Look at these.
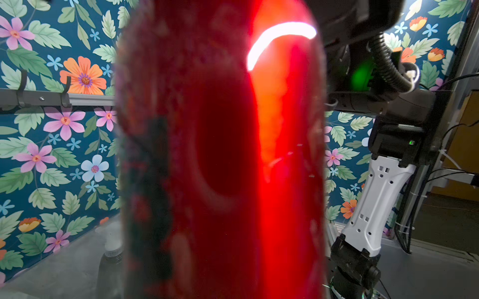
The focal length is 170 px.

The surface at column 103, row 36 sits 51.0 cm from the camera.
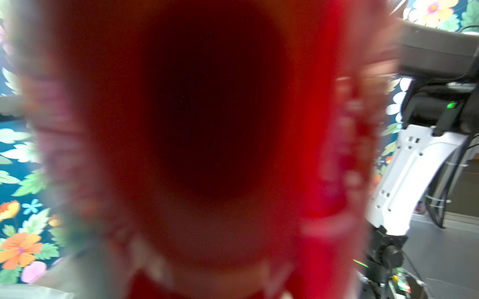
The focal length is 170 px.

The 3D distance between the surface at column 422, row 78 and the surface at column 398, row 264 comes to 30.7 cm.
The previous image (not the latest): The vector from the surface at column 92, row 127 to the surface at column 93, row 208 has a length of 26.7 cm.
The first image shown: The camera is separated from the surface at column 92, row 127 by 54.0 cm.
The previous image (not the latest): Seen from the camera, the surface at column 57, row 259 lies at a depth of 45.1 cm.
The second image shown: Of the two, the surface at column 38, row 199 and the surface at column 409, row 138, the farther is the surface at column 38, row 199.
